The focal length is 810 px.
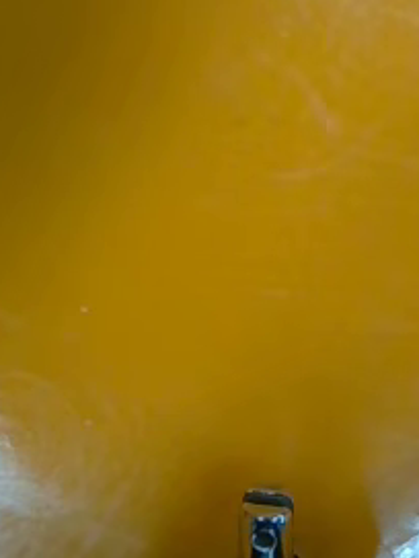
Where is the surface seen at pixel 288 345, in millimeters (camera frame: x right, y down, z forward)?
(8, 7, 79)

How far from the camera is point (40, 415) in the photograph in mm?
82

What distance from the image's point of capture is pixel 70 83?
6.4 cm

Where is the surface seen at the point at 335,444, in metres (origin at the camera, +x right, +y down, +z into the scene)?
(0.014, 0.018, 0.087)

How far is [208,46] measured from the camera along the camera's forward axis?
0.063 metres

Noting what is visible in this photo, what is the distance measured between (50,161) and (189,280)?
17mm

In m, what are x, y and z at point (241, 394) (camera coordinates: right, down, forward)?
(0.003, 0.012, 0.083)

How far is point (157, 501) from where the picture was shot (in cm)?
9.0

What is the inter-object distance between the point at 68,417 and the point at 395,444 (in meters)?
0.035

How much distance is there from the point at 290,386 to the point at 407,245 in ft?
0.063

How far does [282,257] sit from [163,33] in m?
0.023

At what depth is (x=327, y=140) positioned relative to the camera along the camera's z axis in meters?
0.068

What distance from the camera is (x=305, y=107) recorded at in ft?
0.217

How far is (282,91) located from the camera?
65 mm

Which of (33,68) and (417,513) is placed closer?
(33,68)

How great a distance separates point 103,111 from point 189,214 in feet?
0.038

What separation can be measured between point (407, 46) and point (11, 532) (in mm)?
66

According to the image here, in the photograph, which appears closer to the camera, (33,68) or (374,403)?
(33,68)

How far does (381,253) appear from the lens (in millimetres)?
74

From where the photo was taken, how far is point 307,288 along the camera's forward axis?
76 mm
